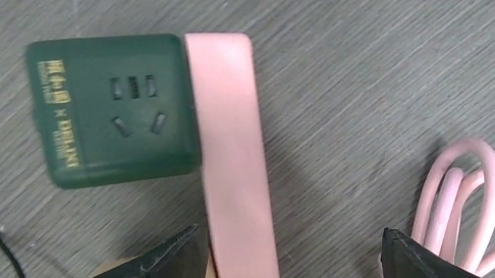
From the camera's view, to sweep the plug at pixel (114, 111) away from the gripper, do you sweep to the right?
no

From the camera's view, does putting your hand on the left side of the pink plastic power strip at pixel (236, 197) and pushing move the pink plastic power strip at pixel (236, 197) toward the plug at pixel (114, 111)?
no

